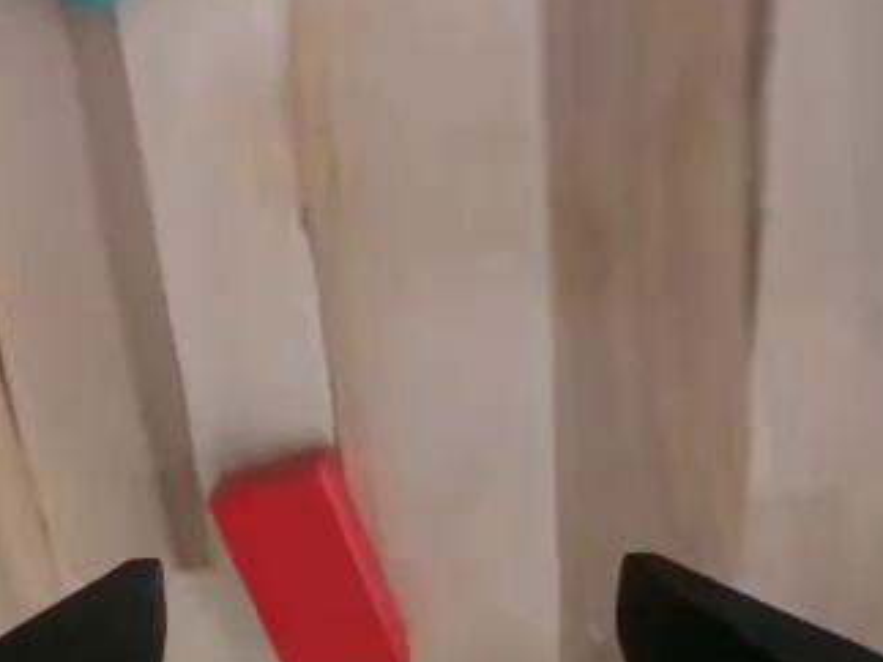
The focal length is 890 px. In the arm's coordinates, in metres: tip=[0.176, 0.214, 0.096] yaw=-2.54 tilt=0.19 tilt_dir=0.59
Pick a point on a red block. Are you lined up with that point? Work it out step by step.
Red block: pixel (307, 573)
Spot straight below the gripper: (450, 363)
Gap right in the image ≈ -0.030 m
Gap up in the image ≈ -0.050 m
Image right, in the arm's axes = (cos(yaw), sin(yaw)) = (cos(-2.54), sin(-2.54)) = (-0.824, -0.566)
Image up, in the arm's axes = (-sin(yaw), cos(yaw)) = (0.566, -0.824)
Move = gap right × image right + gap up × image up = -0.030 × (-0.824, -0.566) + (-0.050) × (0.566, -0.824) = (-0.004, 0.058) m
Target = tip + move = (0.176, 0.214) + (-0.004, 0.058) = (0.172, 0.272) m
Length of the move = √((-0.004)² + 0.058²) = 0.058 m
Lined up (within 0.02 m)? 0.058 ≥ 0.02, so no
